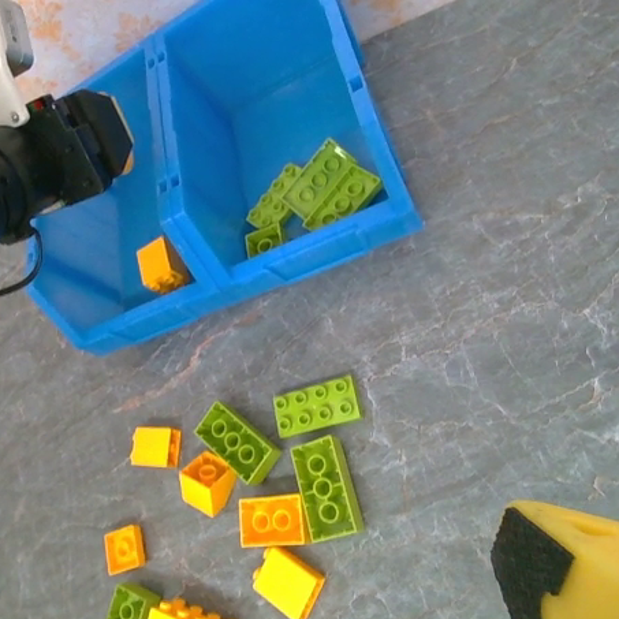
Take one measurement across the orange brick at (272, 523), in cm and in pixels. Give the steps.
Real size: about 3.3 cm
Endpoints: (271, 497), (274, 546)
Size in pixels = sqrt((274 - 271)^2 + (546 - 497)^2) = 49 px
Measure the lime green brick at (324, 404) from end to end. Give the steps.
Real size: about 6.2 cm
Endpoints: (276, 417), (355, 396)
Size in pixels = sqrt((355 - 276)^2 + (417 - 396)^2) = 82 px
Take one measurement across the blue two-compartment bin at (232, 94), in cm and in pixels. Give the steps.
Real size: about 24.5 cm
Endpoints: (143, 41), (244, 298)
Size in pixels = sqrt((244 - 143)^2 + (298 - 41)^2) = 276 px
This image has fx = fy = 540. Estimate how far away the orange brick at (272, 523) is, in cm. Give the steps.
Depth = focal length * real size / size in pixels = 540 * 3.3 / 49 = 36.4 cm
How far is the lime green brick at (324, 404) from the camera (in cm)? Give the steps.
Depth = focal length * real size / size in pixels = 540 * 6.2 / 82 = 40.8 cm
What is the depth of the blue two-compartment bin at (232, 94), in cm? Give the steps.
Depth = focal length * real size / size in pixels = 540 * 24.5 / 276 = 47.9 cm
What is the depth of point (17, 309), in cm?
63.3
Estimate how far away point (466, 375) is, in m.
0.355
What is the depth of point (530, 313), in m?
0.346
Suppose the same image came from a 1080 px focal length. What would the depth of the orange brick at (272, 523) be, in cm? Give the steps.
Depth = focal length * real size / size in pixels = 1080 * 3.3 / 49 = 72.7 cm
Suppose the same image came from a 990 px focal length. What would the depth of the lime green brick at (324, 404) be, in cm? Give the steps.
Depth = focal length * real size / size in pixels = 990 * 6.2 / 82 = 74.9 cm
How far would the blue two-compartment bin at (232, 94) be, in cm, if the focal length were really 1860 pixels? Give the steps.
Depth = focal length * real size / size in pixels = 1860 * 24.5 / 276 = 165.1 cm
